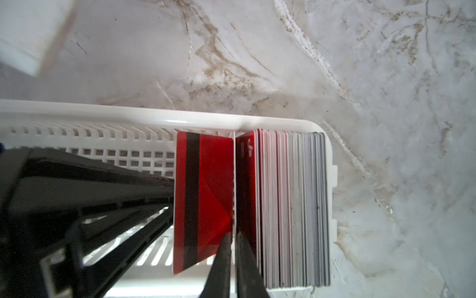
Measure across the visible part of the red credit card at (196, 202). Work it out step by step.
Real size ~ 3.1 cm
Opposite edges: (174, 202), (233, 204)
Apparent size = sqrt((233 - 174)**2 + (204 - 202)**2) = 59 px
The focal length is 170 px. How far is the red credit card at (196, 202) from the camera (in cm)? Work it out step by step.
Distance from the camera = focal length * real size / apparent size = 170 * 3.1 / 59 = 8.9 cm
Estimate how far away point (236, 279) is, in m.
0.080
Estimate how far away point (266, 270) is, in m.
0.093
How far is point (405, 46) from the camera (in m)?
0.172
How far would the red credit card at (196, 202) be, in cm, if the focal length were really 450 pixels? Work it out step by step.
Distance from the camera = focal length * real size / apparent size = 450 * 3.1 / 59 = 23.6 cm
